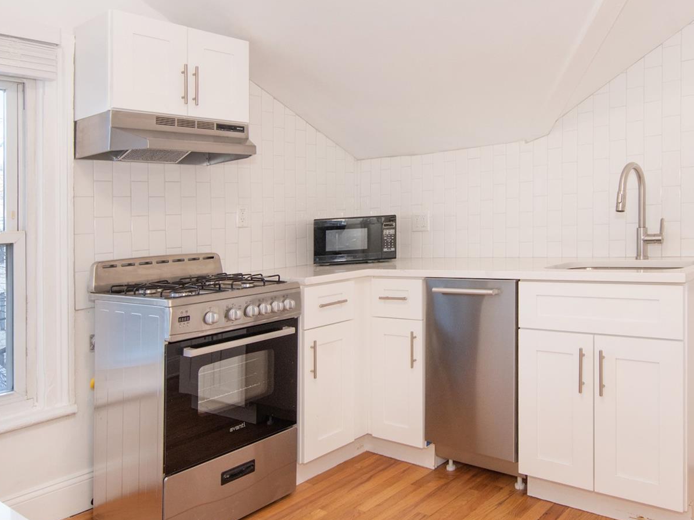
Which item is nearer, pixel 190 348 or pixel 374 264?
pixel 190 348

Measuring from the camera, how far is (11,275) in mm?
2457

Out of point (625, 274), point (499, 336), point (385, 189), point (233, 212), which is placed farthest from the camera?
point (385, 189)

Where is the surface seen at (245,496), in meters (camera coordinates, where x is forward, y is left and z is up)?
(2.39, 0.38, -0.89)

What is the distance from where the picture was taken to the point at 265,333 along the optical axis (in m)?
2.41

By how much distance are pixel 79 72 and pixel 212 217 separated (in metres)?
0.88

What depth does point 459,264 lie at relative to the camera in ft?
9.21

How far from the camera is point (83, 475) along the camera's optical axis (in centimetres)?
260

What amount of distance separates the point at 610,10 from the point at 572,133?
0.86 m

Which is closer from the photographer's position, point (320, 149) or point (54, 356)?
point (54, 356)

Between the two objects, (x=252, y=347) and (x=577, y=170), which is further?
(x=577, y=170)

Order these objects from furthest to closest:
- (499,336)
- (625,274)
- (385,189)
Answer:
(385,189) > (499,336) > (625,274)

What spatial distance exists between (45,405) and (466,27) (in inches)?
89.7

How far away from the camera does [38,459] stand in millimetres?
2478

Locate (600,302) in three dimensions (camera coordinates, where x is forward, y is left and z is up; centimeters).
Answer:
(216, -96, -16)

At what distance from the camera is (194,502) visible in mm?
2227

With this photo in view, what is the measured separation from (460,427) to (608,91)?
5.84ft

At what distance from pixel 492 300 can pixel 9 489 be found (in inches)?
77.6

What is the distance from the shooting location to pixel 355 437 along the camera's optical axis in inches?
115

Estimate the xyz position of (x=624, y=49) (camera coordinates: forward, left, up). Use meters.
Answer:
(2.52, -1.28, 0.97)

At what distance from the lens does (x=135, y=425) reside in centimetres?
228

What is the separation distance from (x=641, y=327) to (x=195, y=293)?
63.5 inches

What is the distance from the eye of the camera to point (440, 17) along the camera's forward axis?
234 centimetres
